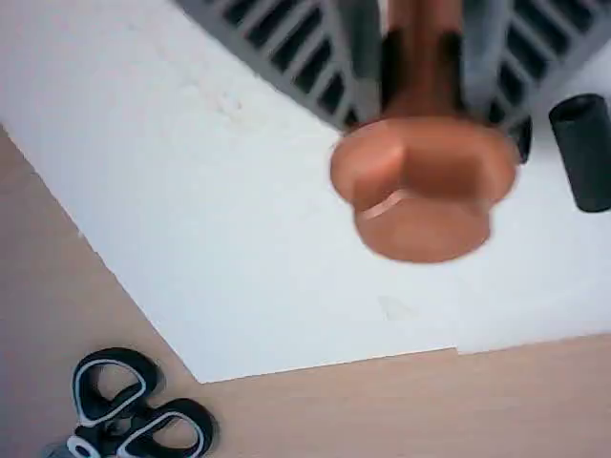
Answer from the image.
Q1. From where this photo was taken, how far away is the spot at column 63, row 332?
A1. Around 9.0 inches.

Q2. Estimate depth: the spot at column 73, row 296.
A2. Around 9.3 inches.

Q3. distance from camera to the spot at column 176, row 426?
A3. Around 9.1 inches.

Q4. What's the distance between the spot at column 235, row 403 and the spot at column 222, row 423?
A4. Around 0.5 inches.

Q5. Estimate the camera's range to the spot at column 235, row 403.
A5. Around 9.5 inches.

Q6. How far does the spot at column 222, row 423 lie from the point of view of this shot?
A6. Around 9.4 inches.

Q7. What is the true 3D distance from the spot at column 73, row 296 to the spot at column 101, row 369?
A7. Around 1.7 inches.

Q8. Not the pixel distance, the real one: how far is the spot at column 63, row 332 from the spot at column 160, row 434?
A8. Around 2.9 inches.

